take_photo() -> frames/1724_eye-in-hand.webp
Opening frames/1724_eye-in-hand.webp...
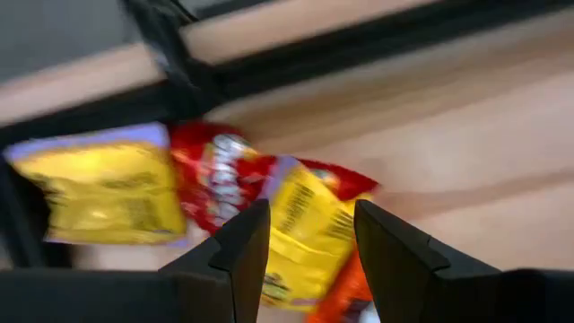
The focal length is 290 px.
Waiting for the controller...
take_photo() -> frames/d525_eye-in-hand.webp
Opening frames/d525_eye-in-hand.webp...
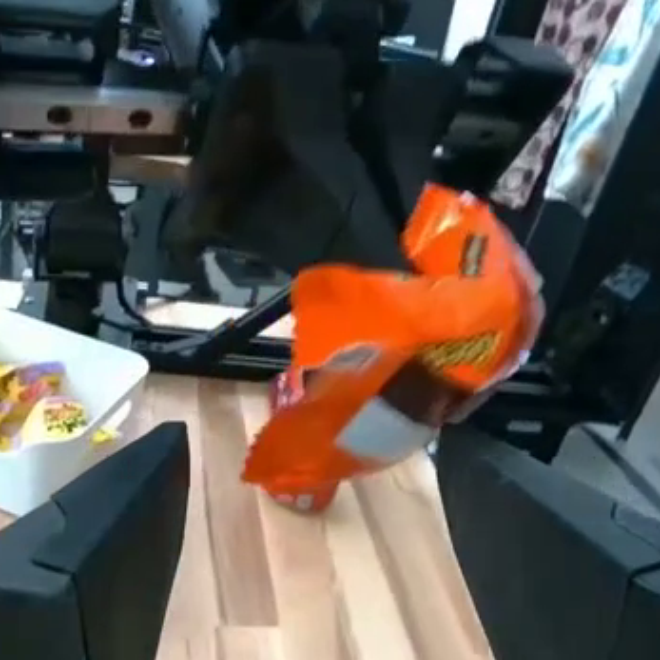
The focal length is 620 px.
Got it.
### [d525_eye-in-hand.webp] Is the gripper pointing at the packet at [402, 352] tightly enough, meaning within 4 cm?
yes

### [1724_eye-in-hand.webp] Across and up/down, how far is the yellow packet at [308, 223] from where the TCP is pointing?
0.1 cm to the left, 1.6 cm down

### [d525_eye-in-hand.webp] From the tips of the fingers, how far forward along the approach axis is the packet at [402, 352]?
1.0 cm

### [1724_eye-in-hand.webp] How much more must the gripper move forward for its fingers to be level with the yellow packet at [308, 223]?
1.9 cm

